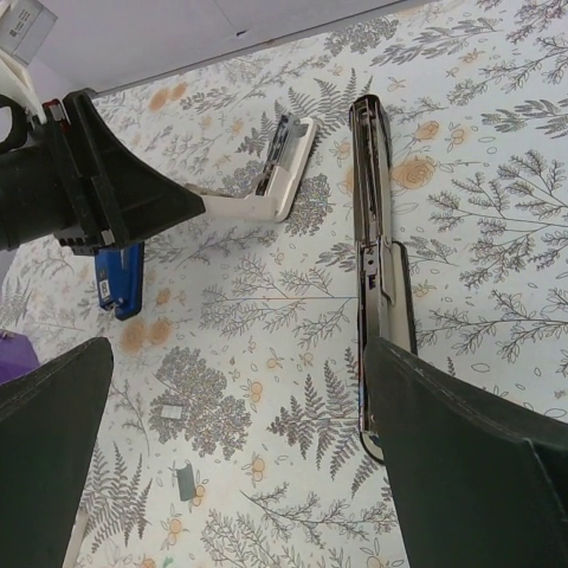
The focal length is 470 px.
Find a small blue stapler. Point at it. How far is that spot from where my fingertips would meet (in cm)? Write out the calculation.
Where the fingertips would meet: at (237, 349), depth ~ 14.9 cm
Small blue stapler: at (118, 269), depth ~ 51.0 cm
Ahead = object depth - fingertip depth = 51.0 - 14.9 = 36.1 cm
Right of the fingertips ~ -13.3 cm
Down from the fingertips ~ -4.1 cm
Straight-line distance = sqrt(ahead**2 + right**2 + down**2) = sqrt(36.1**2 + (-13.3)**2 + (-4.1)**2) = 38.7 cm
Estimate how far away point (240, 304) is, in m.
0.42
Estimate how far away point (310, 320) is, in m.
0.38
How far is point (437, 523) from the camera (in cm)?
9.5
